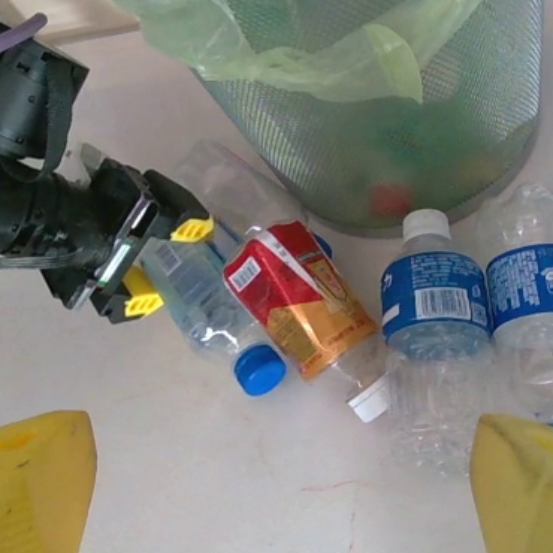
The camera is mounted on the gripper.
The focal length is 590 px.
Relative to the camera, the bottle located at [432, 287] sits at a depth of 33.6 centimeters.
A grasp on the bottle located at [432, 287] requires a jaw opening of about 5.8 centimeters.
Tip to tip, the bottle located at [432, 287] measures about 16.2 centimeters.
